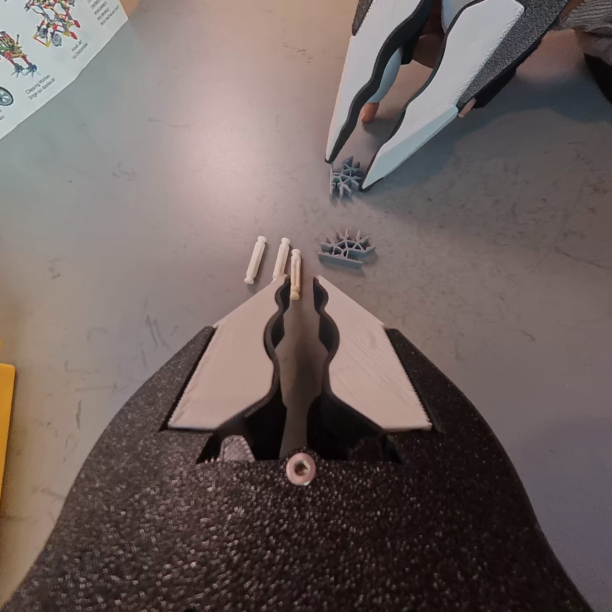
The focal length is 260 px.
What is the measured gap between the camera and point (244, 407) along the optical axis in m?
0.068

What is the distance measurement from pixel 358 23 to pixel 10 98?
0.274 m

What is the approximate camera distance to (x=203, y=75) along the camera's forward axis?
0.230 metres

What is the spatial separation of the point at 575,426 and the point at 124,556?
195 millimetres

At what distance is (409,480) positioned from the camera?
0.166 ft

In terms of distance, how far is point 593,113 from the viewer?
20.0 cm

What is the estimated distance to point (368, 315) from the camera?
104 millimetres

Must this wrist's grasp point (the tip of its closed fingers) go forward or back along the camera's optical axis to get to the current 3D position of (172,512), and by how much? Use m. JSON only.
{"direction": "back", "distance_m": 0.107}

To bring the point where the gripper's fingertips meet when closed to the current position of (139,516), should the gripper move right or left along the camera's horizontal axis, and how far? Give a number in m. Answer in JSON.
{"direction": "left", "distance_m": 0.029}

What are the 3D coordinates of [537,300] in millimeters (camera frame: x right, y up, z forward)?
(141, 3, 156)

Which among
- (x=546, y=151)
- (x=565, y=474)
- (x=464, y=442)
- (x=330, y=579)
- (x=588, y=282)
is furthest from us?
(x=546, y=151)

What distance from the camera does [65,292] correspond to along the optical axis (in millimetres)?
168

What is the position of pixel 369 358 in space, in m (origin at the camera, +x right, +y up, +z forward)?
(0.021, -0.017, 0.083)

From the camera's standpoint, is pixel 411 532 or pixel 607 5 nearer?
pixel 411 532

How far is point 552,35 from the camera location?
0.754 ft

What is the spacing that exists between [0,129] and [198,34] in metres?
0.191

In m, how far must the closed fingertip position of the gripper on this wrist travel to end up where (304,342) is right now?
0.036

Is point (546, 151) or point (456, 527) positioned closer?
point (456, 527)

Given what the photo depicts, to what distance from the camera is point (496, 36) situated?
0.406 ft

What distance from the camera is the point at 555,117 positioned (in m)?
0.200

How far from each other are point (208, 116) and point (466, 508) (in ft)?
0.917

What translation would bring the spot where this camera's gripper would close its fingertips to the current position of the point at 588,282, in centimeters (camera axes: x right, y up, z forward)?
(17.4, 0.0, 0.6)

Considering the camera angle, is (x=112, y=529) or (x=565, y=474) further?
(x=565, y=474)

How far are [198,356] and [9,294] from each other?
0.183 metres

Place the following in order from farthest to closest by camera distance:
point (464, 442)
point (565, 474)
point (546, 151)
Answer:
1. point (546, 151)
2. point (565, 474)
3. point (464, 442)

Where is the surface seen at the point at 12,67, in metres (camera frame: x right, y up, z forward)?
(-0.228, 0.185, 0.199)

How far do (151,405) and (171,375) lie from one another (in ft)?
0.035
